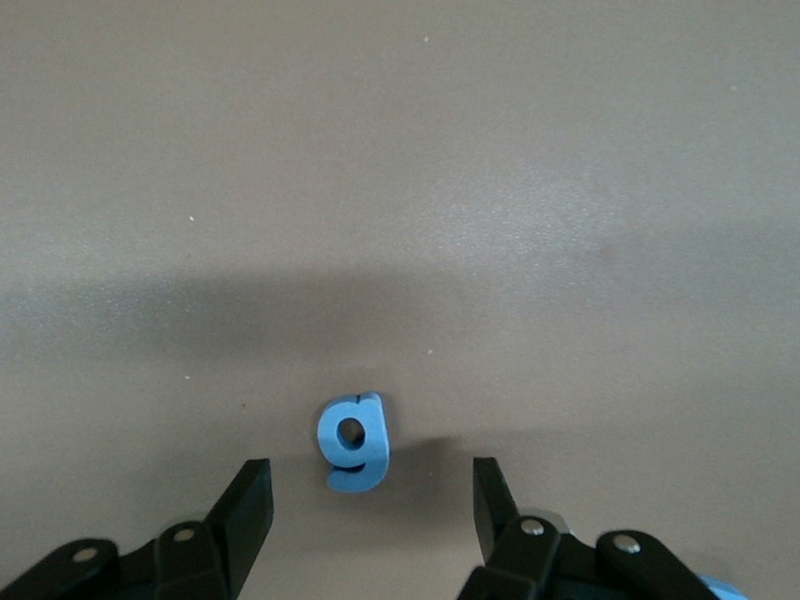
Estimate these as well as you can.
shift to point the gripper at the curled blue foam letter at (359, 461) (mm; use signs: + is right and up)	-4, +2
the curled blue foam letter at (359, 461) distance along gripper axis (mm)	8
